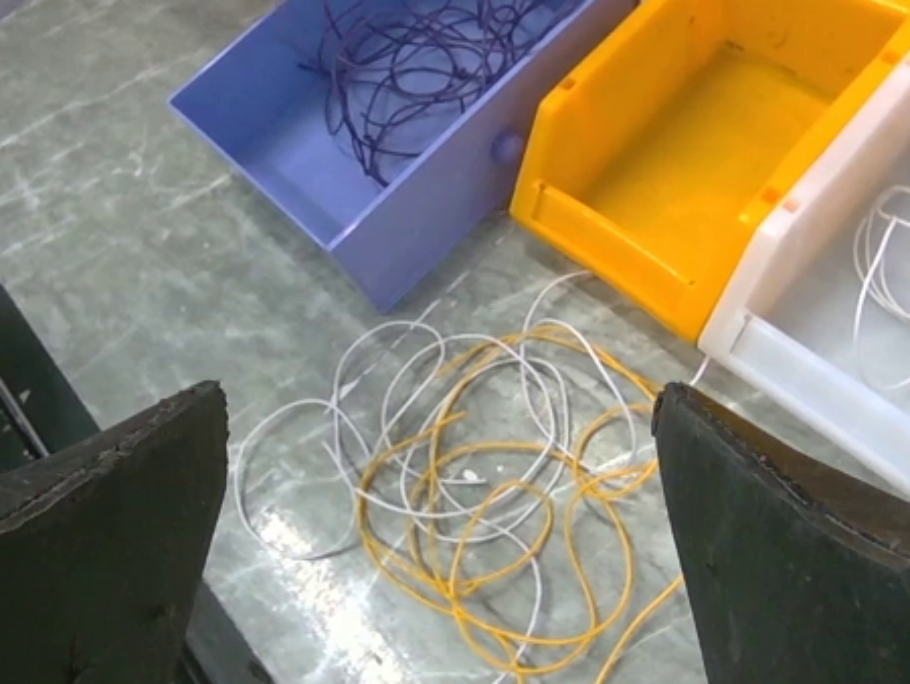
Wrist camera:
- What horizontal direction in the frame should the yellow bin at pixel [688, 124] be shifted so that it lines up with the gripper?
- Left
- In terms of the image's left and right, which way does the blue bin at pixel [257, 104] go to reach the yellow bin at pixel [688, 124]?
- Right
